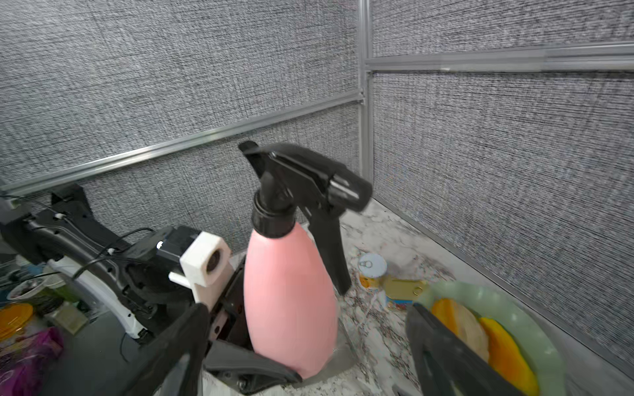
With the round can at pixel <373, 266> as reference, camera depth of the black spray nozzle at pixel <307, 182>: closer.
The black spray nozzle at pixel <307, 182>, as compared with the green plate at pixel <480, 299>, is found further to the left in the image.
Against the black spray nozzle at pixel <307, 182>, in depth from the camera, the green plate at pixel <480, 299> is farther.
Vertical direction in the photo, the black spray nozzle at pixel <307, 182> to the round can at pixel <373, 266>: down.
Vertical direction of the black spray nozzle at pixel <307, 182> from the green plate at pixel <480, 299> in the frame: up
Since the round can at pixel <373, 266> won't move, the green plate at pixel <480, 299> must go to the left in the image to meet it.
